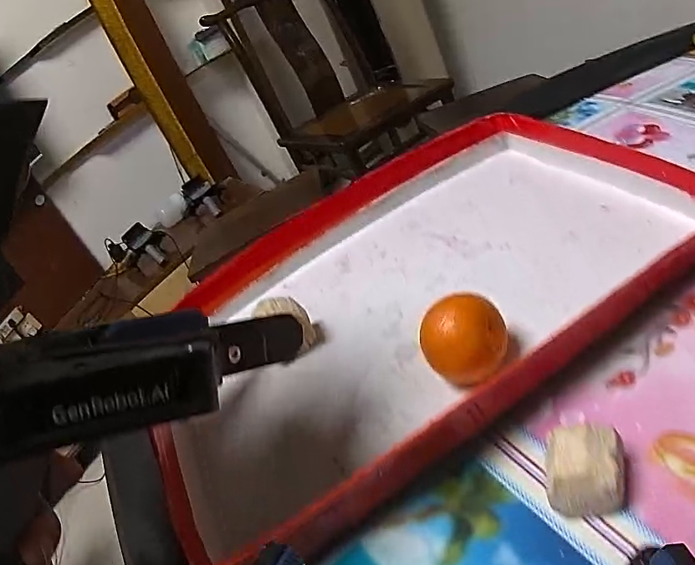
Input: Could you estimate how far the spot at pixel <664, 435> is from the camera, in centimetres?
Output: 15.9
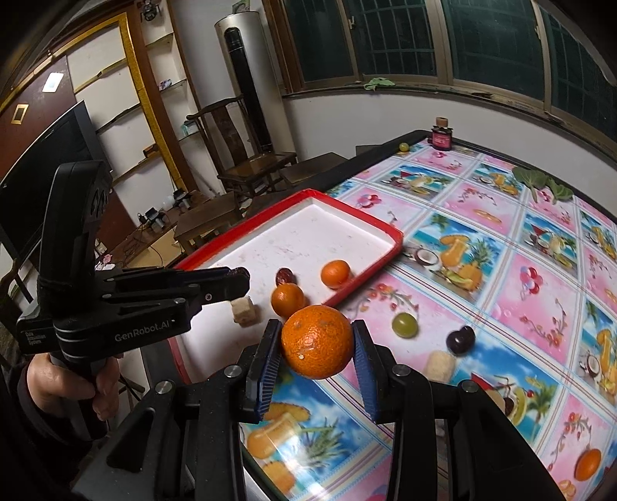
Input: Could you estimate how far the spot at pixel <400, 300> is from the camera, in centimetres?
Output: 24.8
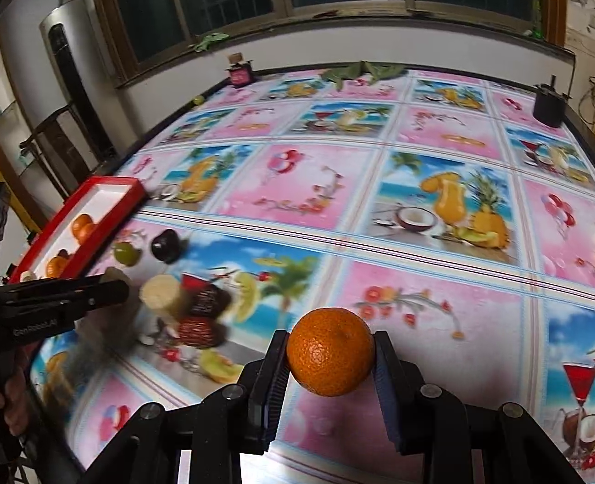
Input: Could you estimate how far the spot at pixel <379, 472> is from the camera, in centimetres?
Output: 10.3
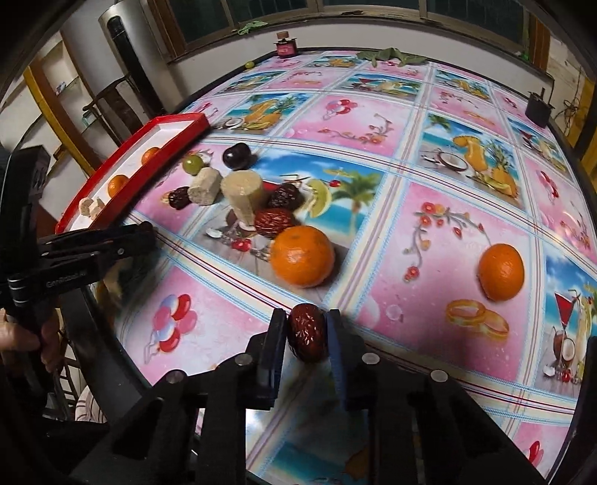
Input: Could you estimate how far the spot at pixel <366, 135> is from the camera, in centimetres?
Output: 21.5
